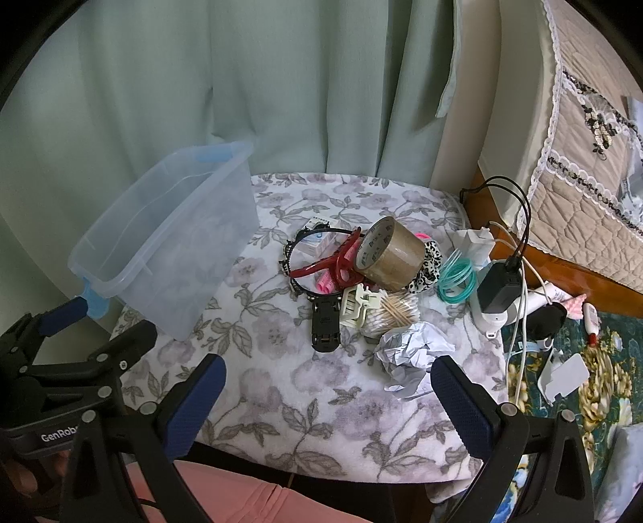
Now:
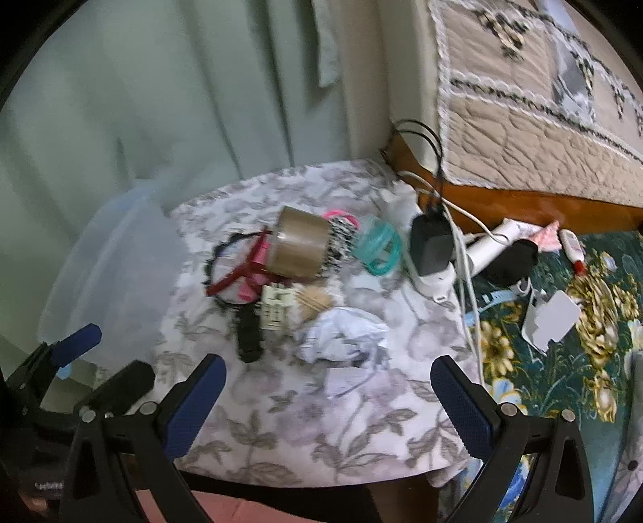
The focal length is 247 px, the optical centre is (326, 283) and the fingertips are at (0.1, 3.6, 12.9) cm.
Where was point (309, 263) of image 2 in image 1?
[402, 276]
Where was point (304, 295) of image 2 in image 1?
[388, 302]
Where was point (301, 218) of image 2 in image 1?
[406, 234]
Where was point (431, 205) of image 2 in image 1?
[513, 259]
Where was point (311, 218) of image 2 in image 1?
[411, 236]
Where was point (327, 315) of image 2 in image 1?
[417, 326]
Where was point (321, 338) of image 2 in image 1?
[410, 345]
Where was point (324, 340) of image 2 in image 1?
[412, 348]
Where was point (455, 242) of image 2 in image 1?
[522, 294]
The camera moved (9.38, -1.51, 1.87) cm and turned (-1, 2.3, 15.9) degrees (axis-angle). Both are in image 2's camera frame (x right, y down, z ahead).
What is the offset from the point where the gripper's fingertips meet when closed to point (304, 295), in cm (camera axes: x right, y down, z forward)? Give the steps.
Same point in image 1: (388, 302)
Lens distortion: small
Without the rotation = (388, 302) rotated by (1, -2.3, -15.9) degrees = (380, 281)
Parallax in x = 380 − 304 = 76 px
Pixels from centre = 380 − 326 = 54 px
Depth = (focal length × move right − pixels from centre × move ahead) / parallax = (247 × 9.38 − 54 × 1.87) / 76 = (2316.86 − 100.98) / 76 = 2215.88 / 76 = 29.2 cm
Right of the camera = (x − centre x) × depth / focal length = (304 − 326) × 29.2 / 247 = -2.6 cm
Down from the camera = (y − centre y) × depth / focal length = (295 − 283) × 29.2 / 247 = 1.4 cm
Offset = (right, down, depth) − fingertips = (-2.6, 1.4, 29.2) − (0.1, 3.6, 12.9) = (-2.7, -2.2, 16.3) cm
Would the fingertips close on that exact spot? no
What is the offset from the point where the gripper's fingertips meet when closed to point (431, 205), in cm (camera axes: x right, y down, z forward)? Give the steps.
Same point in image 1: (513, 259)
Lens distortion: too large to triangulate
Estimated depth ≈ 22.0 cm
Right of the camera ≈ 10.4 cm
Down from the camera ≈ -7.6 cm
Offset = (right, down, depth) − fingertips = (10.4, -7.6, 22.0) − (0.1, 3.6, 12.9) = (10.3, -11.2, 9.1) cm
Would the fingertips close on that exact spot? no
